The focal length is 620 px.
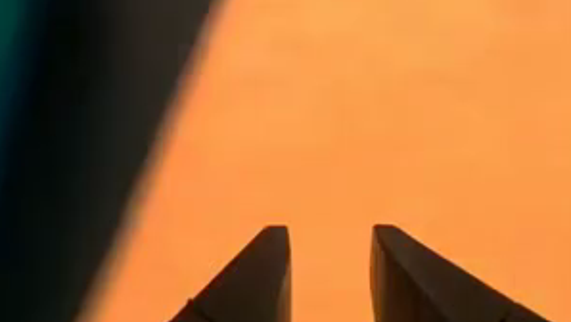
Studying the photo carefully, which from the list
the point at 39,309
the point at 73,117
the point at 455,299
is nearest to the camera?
the point at 455,299

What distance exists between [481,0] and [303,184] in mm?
119

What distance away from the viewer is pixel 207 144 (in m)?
0.245

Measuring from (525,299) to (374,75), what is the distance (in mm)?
105

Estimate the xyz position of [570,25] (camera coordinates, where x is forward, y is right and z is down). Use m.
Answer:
(0.261, 0.119, -0.057)

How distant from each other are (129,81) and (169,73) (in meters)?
0.018

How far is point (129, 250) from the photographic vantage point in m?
0.224

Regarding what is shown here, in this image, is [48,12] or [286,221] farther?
[48,12]

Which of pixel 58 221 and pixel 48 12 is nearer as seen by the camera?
pixel 58 221

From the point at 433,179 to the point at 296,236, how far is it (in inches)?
2.16

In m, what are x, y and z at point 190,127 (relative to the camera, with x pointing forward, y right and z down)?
(0.251, -0.039, -0.014)

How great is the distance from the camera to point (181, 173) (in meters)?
0.239

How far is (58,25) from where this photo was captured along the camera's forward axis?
0.287 m

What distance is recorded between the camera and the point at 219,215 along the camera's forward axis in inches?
8.98

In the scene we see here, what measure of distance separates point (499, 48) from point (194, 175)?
0.135 metres

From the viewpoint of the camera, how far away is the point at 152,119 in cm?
25.4

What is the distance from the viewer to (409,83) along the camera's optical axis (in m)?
0.251

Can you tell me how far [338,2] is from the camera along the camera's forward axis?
279 mm

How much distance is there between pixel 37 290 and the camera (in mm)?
219

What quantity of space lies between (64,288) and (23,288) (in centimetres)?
1.5

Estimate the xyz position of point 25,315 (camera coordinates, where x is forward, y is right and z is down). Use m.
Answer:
(0.214, -0.090, 0.054)

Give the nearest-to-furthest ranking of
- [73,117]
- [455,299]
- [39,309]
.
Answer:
[455,299] → [39,309] → [73,117]

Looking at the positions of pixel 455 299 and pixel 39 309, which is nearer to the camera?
pixel 455 299
